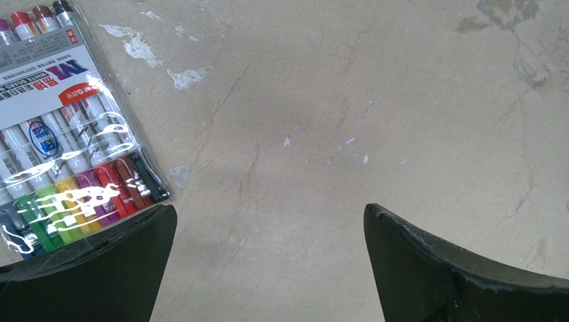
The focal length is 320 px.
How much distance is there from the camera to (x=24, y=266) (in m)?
0.076

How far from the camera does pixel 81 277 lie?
79 mm

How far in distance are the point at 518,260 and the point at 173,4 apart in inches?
16.02

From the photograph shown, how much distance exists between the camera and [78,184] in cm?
20.4

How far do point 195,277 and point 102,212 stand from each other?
0.278 ft

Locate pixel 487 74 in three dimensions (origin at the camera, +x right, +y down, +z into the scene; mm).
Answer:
(187, -80, 290)

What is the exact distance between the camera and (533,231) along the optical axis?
1.101 feet

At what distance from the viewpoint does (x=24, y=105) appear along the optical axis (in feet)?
0.619

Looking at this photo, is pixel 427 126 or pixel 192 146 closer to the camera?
pixel 192 146

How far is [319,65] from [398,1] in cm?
8.7

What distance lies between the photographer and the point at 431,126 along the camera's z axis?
28.3 centimetres

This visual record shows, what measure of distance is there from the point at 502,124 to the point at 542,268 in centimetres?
17.6

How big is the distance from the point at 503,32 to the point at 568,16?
0.079m

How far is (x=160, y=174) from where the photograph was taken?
8.77 inches

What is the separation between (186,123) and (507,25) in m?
0.298

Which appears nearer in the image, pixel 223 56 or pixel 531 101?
pixel 223 56

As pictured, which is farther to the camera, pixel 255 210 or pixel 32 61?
pixel 255 210

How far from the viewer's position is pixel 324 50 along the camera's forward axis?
0.247 metres

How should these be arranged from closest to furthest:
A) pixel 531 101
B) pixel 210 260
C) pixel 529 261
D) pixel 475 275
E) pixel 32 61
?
pixel 475 275
pixel 32 61
pixel 210 260
pixel 531 101
pixel 529 261

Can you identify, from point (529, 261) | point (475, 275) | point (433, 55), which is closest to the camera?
point (475, 275)

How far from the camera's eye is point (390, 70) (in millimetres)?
264

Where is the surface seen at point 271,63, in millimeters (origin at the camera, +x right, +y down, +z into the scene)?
(-10, -73, 238)

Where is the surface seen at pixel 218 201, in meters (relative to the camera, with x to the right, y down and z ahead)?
(-0.051, 0.031, 0.243)
